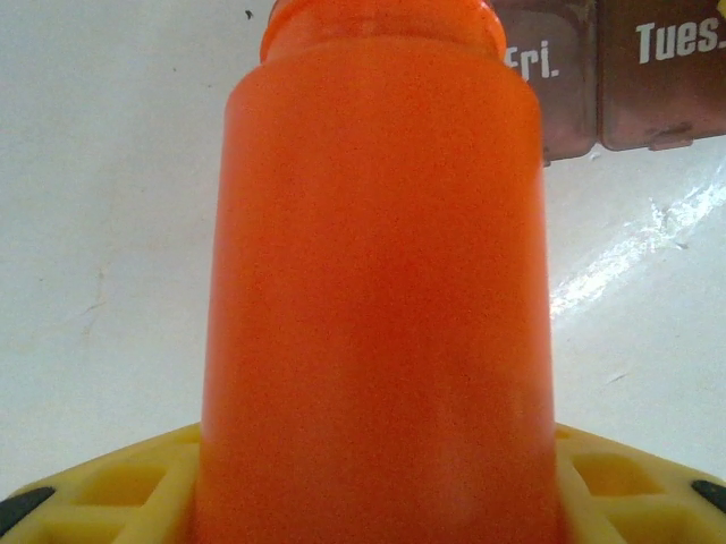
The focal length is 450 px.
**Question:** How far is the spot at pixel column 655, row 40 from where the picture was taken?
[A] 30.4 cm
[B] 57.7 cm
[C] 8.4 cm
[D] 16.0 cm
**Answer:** C

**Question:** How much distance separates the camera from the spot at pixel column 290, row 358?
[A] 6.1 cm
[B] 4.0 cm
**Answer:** A

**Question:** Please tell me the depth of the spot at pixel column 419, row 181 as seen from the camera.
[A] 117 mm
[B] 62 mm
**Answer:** B

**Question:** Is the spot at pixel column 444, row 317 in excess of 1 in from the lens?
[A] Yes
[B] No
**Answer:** A

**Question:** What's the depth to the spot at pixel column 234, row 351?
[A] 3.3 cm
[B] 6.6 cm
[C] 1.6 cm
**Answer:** B

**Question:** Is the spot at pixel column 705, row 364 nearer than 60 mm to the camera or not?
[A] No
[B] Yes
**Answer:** A

